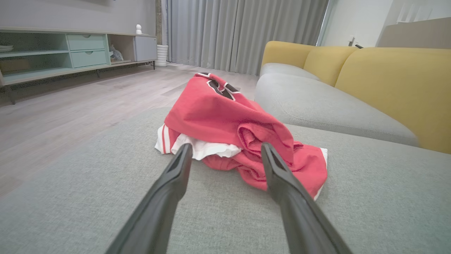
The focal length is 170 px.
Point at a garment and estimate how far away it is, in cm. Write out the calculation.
Location: (229, 123)
Edge pixels: (172, 108), (327, 164)
Size in pixels = sqrt((327 - 172)^2 + (164 - 108)^2) = 165 px
Actual size: about 24.0 cm
Depth = focal length * actual size / size in pixels = 170 * 24.0 / 165 = 24.7 cm
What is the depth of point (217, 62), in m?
3.530
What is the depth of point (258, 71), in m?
3.473
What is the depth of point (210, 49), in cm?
344.0
